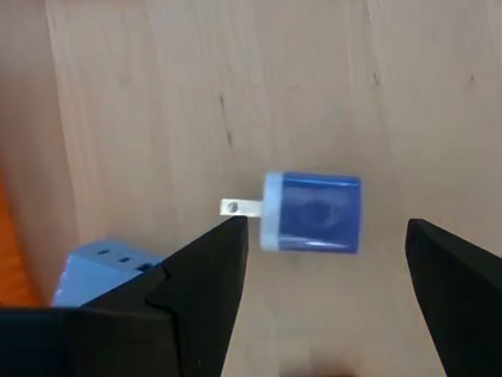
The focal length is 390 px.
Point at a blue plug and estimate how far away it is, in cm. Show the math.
Position in the image: (311, 213)
Edges: (289, 250), (293, 173)
Size in the image = √((293 - 289)² + (250 - 173)²) = 77 px
True size ≈ 2.7 cm
Distance from the camera = focal length × true size / size in the image = 390 × 2.7 / 77 = 13.7 cm
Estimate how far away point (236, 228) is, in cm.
9.6
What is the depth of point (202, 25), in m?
0.165
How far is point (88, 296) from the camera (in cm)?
14.1
